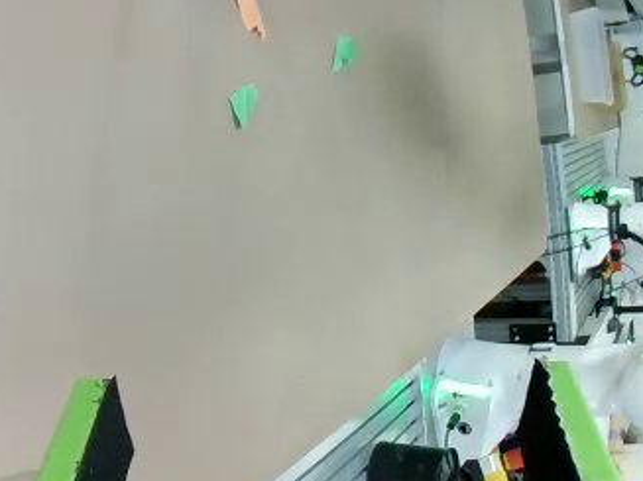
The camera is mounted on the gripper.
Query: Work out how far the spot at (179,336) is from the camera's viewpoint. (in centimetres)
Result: 40.4 centimetres.
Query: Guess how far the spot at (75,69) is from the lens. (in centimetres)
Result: 33.9 centimetres.
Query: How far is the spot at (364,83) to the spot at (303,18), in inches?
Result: 4.0 inches.
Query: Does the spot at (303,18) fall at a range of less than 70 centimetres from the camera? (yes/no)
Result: Yes.
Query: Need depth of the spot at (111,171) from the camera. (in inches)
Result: 14.2 inches.
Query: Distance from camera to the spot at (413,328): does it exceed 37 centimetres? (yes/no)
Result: Yes.
